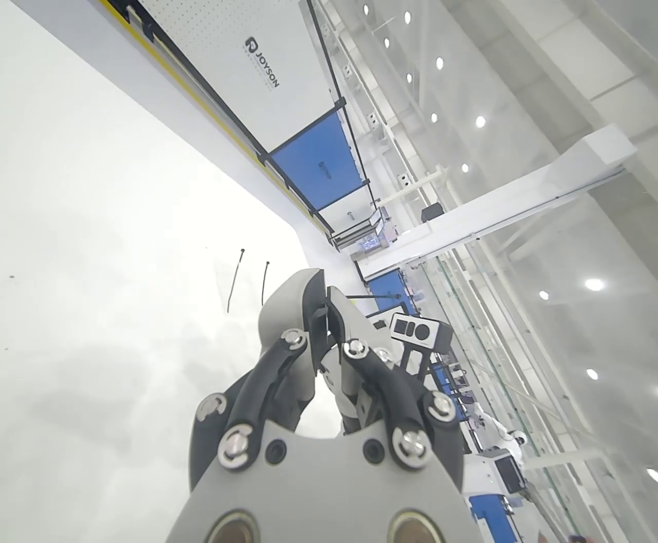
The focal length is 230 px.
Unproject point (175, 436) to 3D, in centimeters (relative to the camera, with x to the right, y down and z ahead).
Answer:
(-13.5, 15.2, 21.4)

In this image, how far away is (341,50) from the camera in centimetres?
417.7

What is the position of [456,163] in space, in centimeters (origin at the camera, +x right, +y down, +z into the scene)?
(219.9, -176.9, 368.8)

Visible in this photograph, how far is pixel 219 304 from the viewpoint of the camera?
0.33 meters

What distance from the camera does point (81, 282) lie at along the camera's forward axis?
19.1cm

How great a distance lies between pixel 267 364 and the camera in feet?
0.26

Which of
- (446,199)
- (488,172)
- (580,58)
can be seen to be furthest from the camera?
(446,199)

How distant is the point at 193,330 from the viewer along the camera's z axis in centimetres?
27.2

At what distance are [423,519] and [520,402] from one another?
18.202ft

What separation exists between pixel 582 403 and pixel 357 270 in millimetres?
3684

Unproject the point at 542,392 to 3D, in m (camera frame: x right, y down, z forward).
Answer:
(3.630, 1.941, 3.726)

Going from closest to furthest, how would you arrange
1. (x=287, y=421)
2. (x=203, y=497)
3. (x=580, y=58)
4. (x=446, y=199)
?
(x=203, y=497) < (x=287, y=421) < (x=580, y=58) < (x=446, y=199)

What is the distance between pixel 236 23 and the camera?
1423mm

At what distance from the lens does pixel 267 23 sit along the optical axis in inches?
56.98

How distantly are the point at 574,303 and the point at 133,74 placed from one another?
4795mm

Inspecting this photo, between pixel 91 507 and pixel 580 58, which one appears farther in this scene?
pixel 580 58

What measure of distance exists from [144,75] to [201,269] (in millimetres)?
1738

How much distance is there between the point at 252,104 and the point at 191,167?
75.17 inches

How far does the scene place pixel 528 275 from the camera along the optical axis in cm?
345.1

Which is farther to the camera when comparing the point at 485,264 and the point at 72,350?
the point at 485,264

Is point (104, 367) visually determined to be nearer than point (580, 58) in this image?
Yes

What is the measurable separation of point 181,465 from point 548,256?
423.8 cm

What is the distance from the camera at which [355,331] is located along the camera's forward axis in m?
0.10
